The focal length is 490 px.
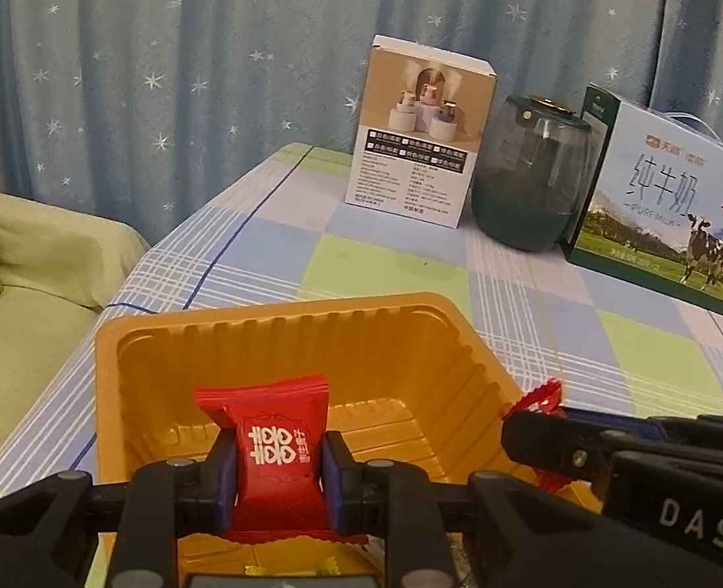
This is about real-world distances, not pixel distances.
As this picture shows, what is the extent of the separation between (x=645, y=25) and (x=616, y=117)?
0.698ft

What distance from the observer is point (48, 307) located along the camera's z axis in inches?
31.14

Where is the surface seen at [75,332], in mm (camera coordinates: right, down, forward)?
(-495, 63, 760)

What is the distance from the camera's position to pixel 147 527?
0.068m

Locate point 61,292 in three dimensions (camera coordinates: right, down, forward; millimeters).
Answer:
(-572, -10, 829)

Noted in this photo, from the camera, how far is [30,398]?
0.620m

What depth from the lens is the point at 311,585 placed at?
0.058 m

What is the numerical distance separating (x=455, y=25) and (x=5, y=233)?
0.878 metres

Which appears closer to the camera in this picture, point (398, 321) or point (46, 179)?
point (398, 321)

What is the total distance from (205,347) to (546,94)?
65.7 cm

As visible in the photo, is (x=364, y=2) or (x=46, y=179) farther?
(x=46, y=179)

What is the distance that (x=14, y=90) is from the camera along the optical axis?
79.0cm

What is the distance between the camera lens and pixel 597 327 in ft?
1.493

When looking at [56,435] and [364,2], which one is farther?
[364,2]

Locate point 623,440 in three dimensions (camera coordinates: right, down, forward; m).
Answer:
(0.074, 0.039, 0.120)

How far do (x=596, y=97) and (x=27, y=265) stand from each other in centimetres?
99.9

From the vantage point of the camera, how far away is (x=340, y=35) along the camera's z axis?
66.4 cm

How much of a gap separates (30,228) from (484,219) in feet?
2.554

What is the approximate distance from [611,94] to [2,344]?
0.980 metres

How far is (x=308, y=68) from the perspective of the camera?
0.702 m

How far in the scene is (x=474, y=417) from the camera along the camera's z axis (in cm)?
27.2

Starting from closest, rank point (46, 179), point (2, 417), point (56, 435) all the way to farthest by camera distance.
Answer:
point (56, 435)
point (2, 417)
point (46, 179)

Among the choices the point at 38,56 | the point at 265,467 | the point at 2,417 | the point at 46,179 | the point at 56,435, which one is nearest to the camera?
the point at 265,467
